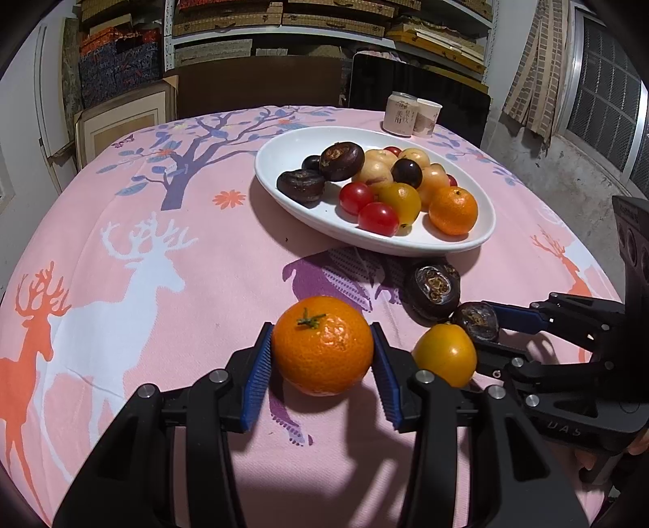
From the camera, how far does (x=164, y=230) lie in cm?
18.7

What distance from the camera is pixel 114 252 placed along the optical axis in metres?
0.16

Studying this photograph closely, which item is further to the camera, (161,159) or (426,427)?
(161,159)

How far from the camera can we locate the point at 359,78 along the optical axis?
96.1cm

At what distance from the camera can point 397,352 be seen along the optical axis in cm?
9.2

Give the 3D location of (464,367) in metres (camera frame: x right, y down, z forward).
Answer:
(0.072, 0.050, 0.102)

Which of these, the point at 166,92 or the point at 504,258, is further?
the point at 166,92

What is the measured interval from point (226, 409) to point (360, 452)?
0.08 m

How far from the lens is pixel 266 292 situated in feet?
0.53

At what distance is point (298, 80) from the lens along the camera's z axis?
38.80 inches

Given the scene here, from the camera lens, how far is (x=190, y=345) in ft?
0.42

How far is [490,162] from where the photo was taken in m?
0.42

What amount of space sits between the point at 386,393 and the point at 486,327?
0.319ft

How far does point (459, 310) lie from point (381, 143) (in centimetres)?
27.2

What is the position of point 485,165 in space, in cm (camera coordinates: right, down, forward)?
(34.0, -21.1, 40.2)

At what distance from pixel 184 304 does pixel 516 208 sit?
446 millimetres

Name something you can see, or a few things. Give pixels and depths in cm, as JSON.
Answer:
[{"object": "orange tangerine", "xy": [323, 345], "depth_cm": 9.2}]

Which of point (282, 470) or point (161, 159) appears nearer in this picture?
point (282, 470)
